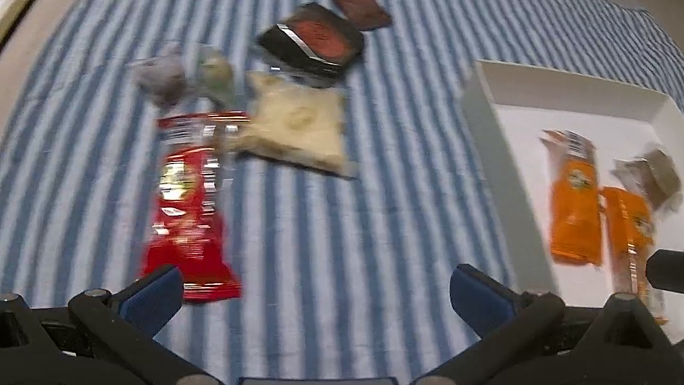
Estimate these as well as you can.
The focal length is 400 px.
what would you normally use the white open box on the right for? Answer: it's normally used for holding or storing things.
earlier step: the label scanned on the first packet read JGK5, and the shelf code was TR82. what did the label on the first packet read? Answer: the label on the first packet read JGK5.
gripper aperture needed for the round black-and-red packet at x=311, y=38? Answer: 74 mm
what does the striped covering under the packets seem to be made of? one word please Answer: fabric
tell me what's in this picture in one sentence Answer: several small packets lie on a blue and white striped cloth, next to a white box holding a few more packets, with dark gripper fingers at the bottom of the view.
